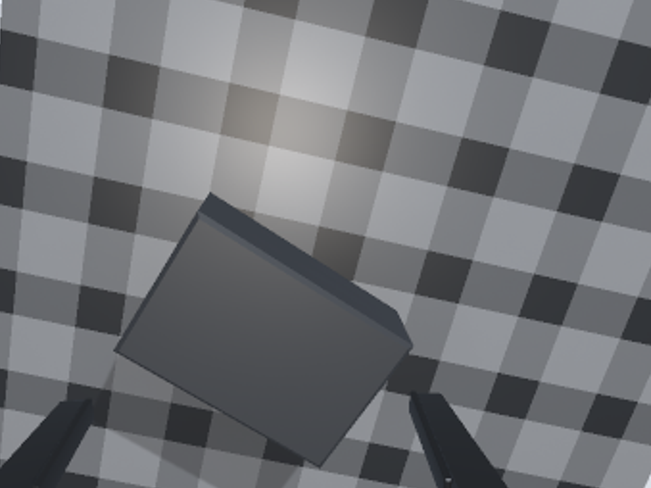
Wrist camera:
the block at (265, 333) distance from viewpoint (millimetres)	184
lens-to-spot at (212, 123) distance (millimetres)	205
the spot at (586, 335) camera distance (millimetres)	228
real distance the block at (265, 333) to the spot at (481, 319) (millimetres)	79
